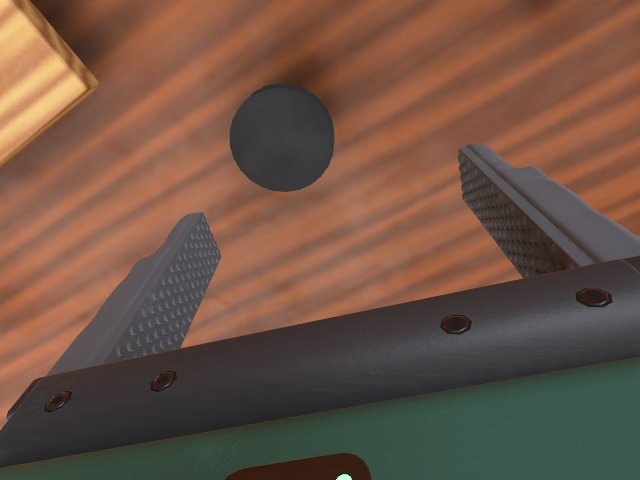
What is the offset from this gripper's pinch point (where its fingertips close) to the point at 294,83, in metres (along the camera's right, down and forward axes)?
(-0.020, -0.077, 0.065)

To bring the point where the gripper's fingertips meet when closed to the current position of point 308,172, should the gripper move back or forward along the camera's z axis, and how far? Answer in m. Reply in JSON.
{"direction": "forward", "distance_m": 0.044}

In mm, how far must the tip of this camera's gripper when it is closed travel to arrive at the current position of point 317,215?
106

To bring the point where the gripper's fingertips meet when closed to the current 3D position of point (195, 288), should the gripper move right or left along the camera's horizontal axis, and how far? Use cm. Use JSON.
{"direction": "left", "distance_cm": 5.3}

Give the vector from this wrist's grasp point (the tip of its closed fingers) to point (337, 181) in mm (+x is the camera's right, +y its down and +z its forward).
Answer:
(6, -24, 94)

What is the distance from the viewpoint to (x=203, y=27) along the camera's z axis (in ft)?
0.778

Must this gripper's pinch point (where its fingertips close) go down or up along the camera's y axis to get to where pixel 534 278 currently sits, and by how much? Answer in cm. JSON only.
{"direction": "down", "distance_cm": 2.1}

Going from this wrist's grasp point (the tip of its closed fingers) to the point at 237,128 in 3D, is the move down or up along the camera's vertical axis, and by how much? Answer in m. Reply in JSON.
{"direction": "up", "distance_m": 0.043}

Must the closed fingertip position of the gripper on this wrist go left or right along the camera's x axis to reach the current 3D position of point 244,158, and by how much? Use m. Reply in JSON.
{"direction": "left", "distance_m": 0.045}

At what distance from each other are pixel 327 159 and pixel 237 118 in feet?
0.169

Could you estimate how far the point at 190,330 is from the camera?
1.119ft

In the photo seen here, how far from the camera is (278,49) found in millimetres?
242

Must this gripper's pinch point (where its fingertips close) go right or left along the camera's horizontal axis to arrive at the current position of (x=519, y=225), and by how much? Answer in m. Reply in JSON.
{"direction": "right", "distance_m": 0.051}

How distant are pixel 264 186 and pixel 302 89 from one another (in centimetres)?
5.6

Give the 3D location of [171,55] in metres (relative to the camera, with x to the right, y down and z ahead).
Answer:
(-0.085, -0.106, 0.244)

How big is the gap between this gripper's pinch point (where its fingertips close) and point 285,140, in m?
0.056

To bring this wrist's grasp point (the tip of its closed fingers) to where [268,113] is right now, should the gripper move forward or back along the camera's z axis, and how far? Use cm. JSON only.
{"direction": "forward", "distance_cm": 2.9}

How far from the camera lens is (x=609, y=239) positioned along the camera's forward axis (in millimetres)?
93

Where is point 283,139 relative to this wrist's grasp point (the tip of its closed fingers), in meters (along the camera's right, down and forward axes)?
(-0.024, -0.037, 0.035)

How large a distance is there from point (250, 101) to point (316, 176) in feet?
0.170
